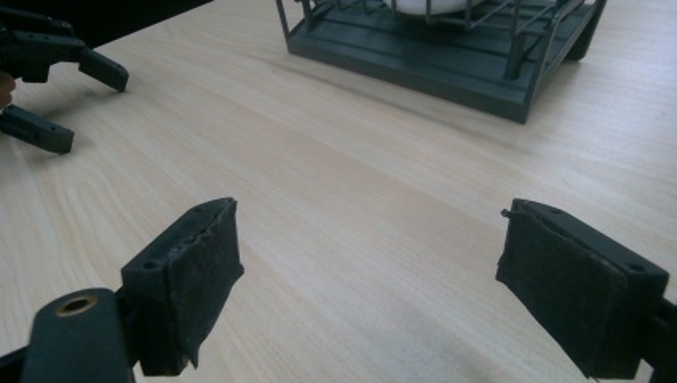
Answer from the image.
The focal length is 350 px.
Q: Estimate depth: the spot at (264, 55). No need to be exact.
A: around 343 mm
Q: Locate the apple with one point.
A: I can't tell, because I don't see any apple.
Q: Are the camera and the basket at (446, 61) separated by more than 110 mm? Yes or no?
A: yes
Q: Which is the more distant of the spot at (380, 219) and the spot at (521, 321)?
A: the spot at (380, 219)
